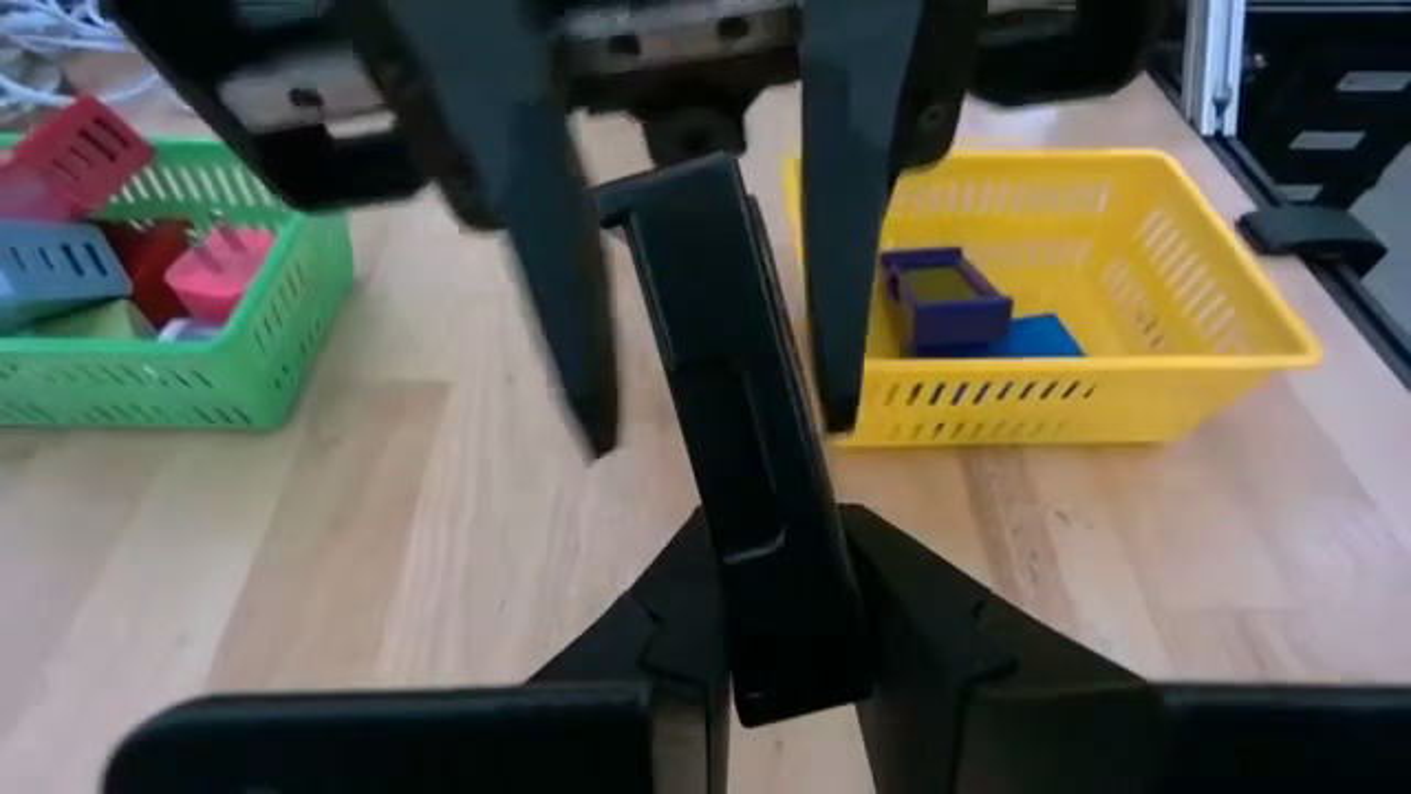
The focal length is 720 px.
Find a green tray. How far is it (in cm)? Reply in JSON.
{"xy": [212, 384], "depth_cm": 23.0}
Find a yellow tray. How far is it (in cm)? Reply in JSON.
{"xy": [1090, 230], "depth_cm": 29.4}
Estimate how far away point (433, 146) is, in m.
0.128
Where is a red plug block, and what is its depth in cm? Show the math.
Location: (212, 272)
Opposite edges: (188, 311), (237, 230)
Span in the image = √((237 − 188)² + (311 − 230)²) = 95 px
Physical span ≈ 3.6 cm
Depth = focal length × physical span ÷ span in the image = 720 × 3.6 ÷ 95 = 27.3 cm
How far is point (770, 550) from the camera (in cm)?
8.4
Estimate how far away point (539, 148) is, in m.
0.106
